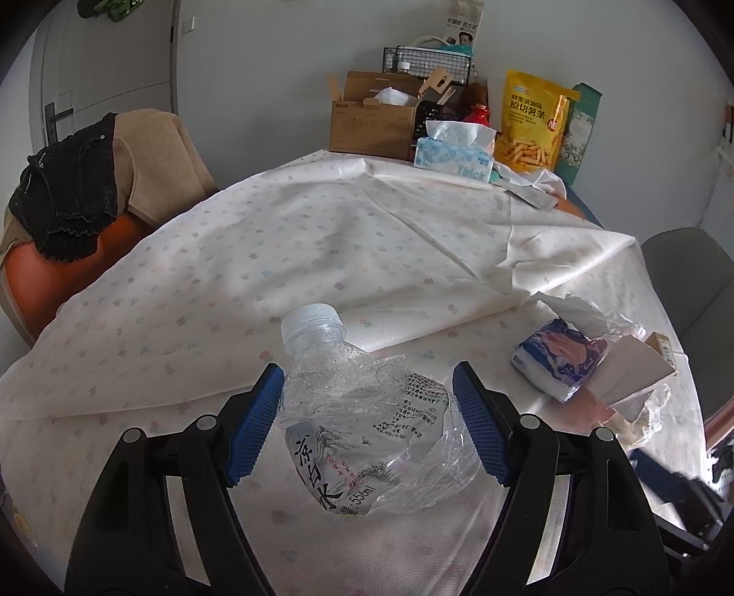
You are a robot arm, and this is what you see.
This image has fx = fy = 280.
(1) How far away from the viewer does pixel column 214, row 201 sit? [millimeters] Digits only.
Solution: 306
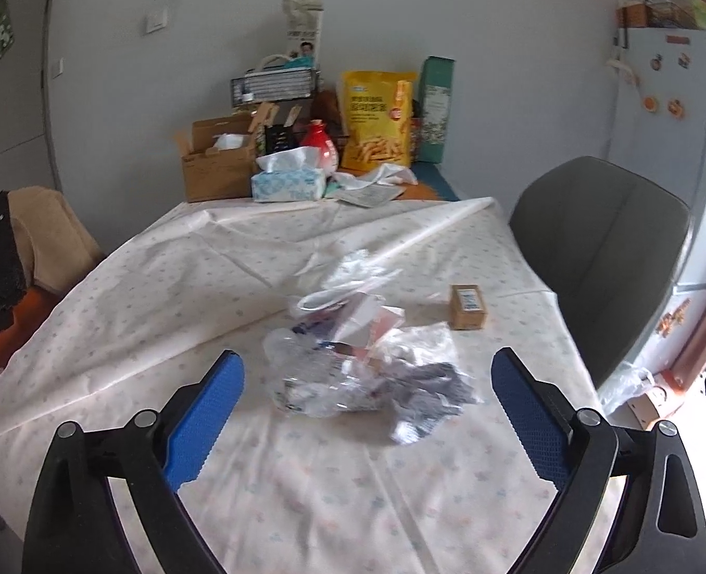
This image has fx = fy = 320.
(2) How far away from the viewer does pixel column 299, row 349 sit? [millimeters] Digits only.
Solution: 275
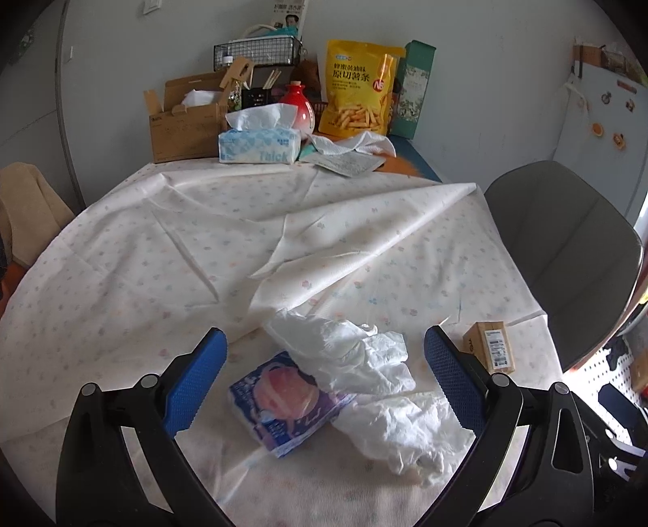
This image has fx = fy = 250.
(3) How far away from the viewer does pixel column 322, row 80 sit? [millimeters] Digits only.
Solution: 650
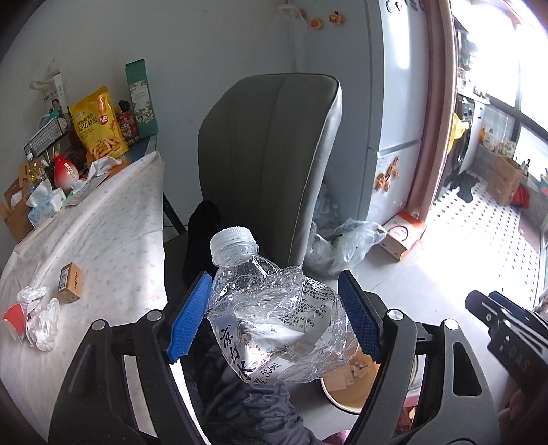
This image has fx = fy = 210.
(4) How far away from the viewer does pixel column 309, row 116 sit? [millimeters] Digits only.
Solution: 315
